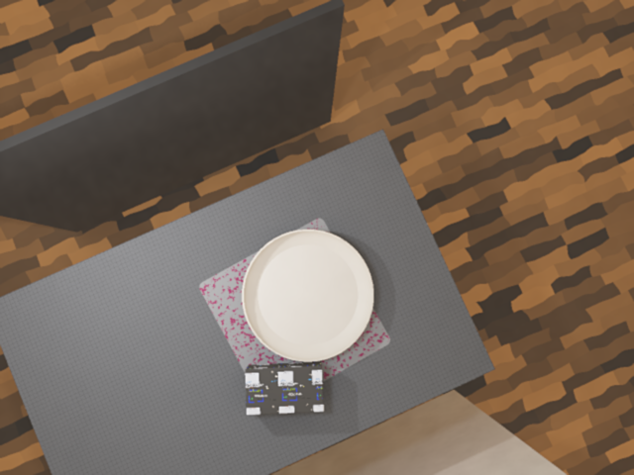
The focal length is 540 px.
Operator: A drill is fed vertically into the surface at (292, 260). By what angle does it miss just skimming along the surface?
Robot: roughly 90°
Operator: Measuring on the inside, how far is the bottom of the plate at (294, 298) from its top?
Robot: roughly 3.0 cm
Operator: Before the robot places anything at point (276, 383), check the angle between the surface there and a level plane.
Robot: roughly 0°
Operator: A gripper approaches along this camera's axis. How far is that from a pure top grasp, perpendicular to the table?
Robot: roughly 5°
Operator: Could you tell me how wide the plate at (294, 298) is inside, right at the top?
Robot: roughly 26.9 cm
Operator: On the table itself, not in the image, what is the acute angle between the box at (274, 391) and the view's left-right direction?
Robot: roughly 2°
